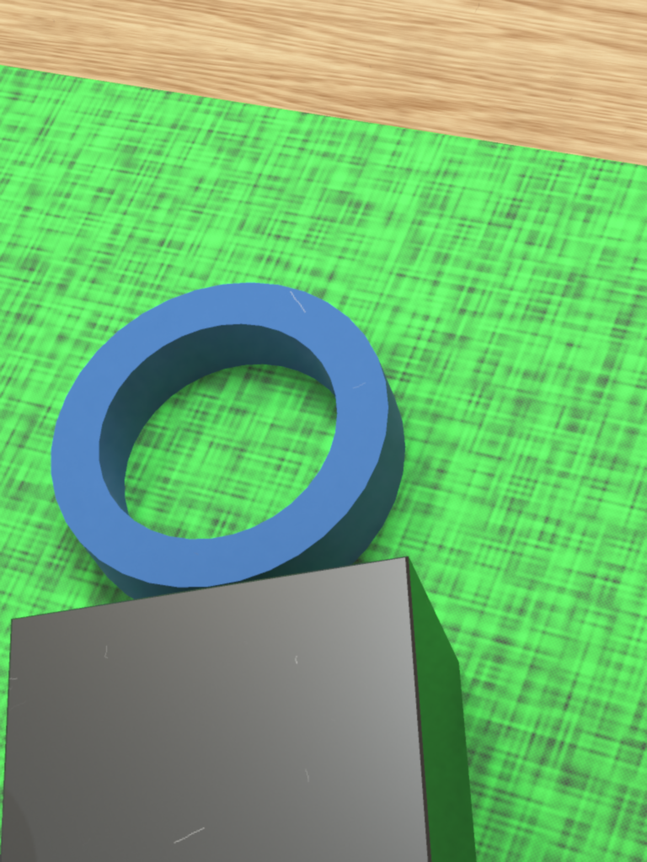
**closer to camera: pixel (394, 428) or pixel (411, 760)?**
pixel (411, 760)

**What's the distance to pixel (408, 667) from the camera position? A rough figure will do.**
about 484 mm

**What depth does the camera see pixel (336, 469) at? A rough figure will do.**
about 573 mm

